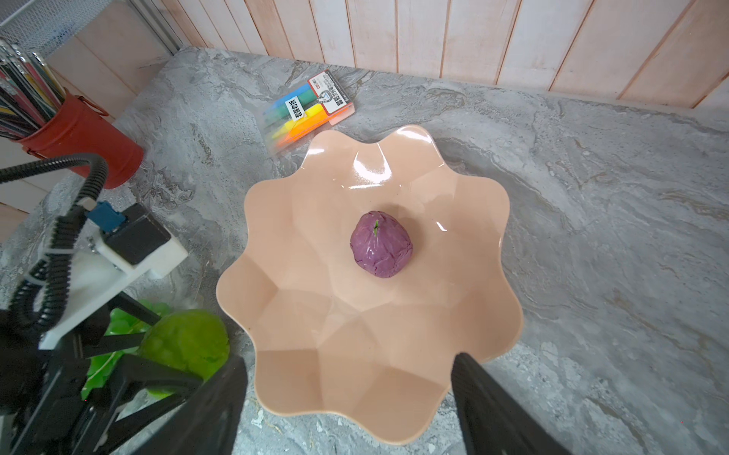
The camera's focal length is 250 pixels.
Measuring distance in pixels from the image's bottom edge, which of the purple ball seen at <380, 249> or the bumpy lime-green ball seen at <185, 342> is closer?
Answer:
the bumpy lime-green ball
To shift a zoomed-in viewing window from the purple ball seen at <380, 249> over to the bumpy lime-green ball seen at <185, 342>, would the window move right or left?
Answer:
left
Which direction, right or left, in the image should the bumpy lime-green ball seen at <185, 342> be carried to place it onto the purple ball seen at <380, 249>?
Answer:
right
